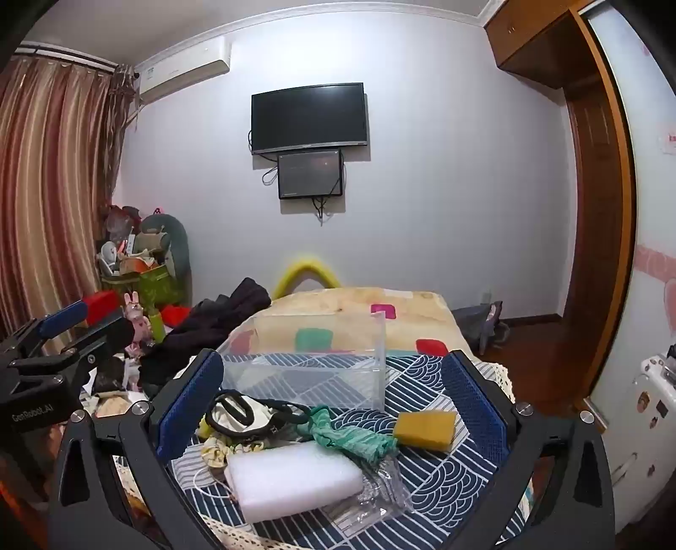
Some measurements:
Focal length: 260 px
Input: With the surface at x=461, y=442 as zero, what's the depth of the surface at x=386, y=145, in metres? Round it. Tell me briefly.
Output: Roughly 1.2 metres farther from the camera.
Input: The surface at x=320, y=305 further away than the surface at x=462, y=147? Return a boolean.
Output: false
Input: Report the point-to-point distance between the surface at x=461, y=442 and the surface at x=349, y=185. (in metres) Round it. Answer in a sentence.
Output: My estimate is 1.5 metres.
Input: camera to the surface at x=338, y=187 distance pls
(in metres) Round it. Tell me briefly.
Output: About 1.5 metres.
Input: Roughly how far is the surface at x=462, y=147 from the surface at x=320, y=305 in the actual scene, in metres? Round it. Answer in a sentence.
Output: They're about 1.4 metres apart.
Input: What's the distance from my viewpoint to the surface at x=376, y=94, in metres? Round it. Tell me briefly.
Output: Maybe 1.3 metres.
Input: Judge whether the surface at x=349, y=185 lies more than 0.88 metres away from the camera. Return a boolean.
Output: true
